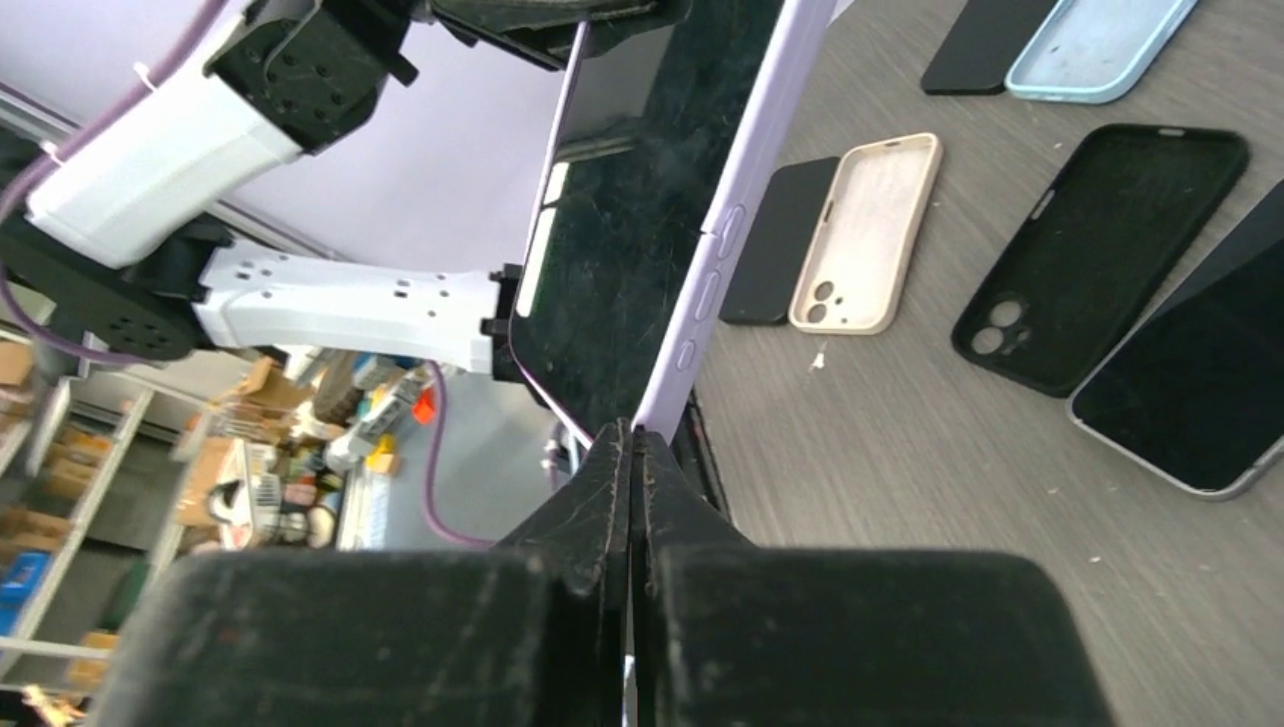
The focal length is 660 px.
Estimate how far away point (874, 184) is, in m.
0.47
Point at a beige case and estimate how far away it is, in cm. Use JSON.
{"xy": [866, 230], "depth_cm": 45.5}
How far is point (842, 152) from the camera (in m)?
0.52
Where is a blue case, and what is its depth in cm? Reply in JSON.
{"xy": [1098, 38], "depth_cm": 38.9}
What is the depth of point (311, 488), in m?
2.63
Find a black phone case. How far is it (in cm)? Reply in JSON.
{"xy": [1148, 177], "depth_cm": 33.4}
